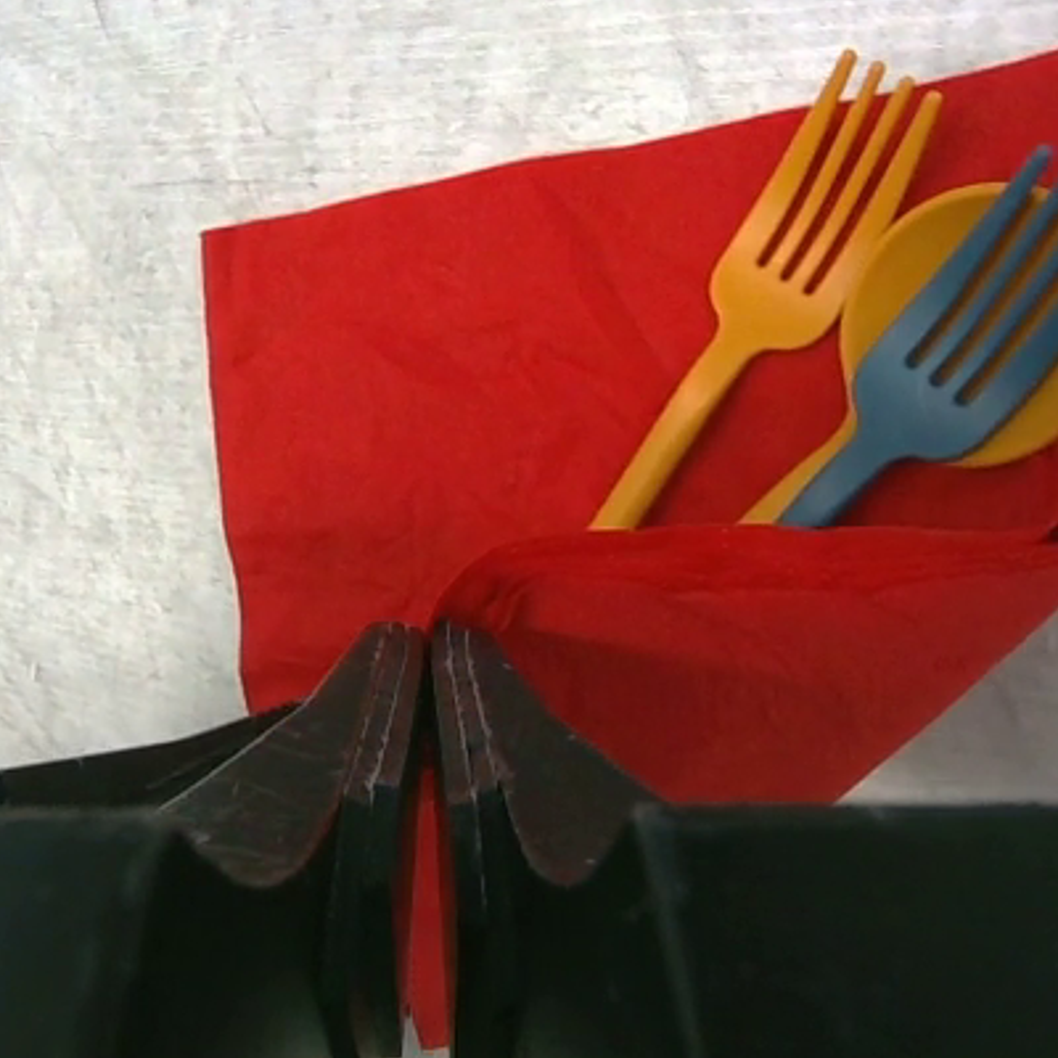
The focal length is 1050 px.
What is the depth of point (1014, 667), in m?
0.17
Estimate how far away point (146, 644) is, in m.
0.27
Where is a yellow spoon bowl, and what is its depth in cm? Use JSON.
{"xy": [919, 242], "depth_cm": 16.5}
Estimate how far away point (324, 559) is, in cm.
23.9
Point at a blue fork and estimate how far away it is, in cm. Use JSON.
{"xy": [929, 398], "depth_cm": 16.4}
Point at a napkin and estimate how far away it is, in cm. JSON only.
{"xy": [448, 358], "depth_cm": 21.7}
